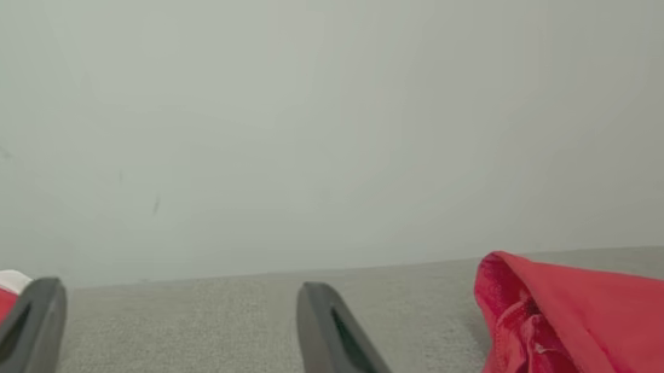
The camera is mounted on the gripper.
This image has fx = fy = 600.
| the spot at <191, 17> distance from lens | 56.5 centimetres |
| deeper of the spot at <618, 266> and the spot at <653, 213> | the spot at <653, 213> |
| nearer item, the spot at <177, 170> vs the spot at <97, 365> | the spot at <97, 365> |
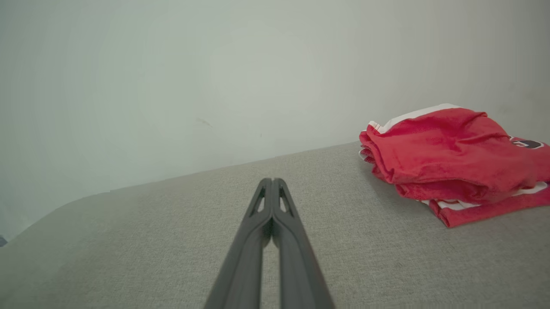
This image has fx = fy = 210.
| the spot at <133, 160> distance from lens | 73.1 centimetres |
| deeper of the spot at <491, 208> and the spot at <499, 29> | the spot at <499, 29> |
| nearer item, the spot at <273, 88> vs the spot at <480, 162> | the spot at <480, 162> |
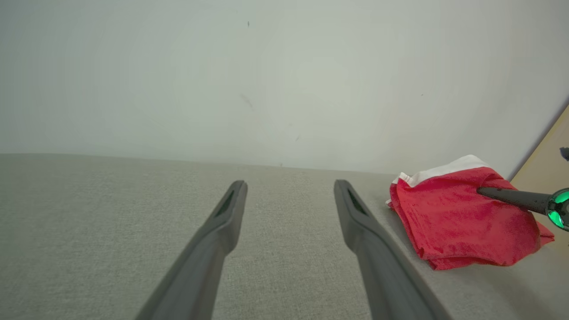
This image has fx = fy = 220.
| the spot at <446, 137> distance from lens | 81.5 centimetres |
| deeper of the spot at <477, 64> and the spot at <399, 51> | the spot at <477, 64> |
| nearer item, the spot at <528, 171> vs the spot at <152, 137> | the spot at <152, 137> |
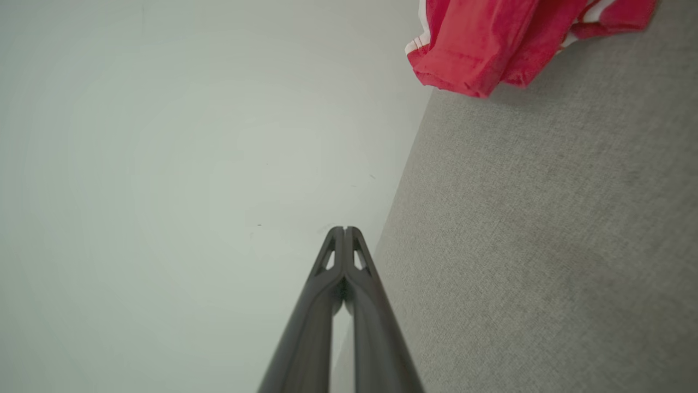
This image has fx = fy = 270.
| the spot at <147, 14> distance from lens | 48.9 centimetres |
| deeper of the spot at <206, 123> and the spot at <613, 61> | the spot at <206, 123> |
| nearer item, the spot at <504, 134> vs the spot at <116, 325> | the spot at <504, 134> |
